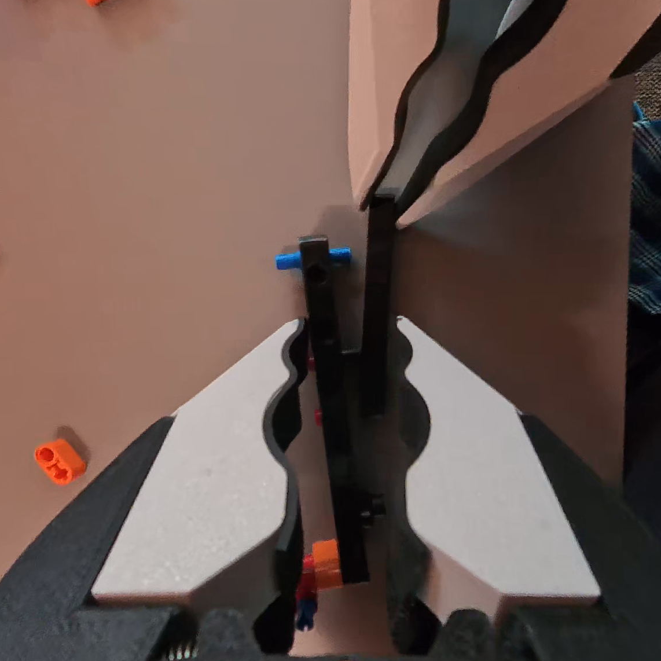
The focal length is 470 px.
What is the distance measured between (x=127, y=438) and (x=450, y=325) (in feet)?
0.38

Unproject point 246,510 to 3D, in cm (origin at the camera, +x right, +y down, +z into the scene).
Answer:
(-1.3, 2.9, 7.2)

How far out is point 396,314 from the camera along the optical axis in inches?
6.11

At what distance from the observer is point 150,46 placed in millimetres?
161

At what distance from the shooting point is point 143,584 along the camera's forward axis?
6.2cm

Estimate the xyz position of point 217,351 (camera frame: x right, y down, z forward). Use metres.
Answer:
(-0.038, 0.008, 0.159)

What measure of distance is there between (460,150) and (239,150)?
0.07 metres

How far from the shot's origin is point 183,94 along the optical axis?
16.0cm

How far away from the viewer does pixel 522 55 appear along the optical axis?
107 mm

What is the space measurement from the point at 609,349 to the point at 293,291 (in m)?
0.11

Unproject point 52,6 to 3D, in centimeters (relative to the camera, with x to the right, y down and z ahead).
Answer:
(-8.8, -10.2, 16.3)

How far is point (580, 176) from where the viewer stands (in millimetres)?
151

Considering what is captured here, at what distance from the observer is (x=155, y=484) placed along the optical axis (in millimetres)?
78

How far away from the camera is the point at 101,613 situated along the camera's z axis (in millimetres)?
59

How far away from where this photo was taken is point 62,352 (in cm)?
16.3
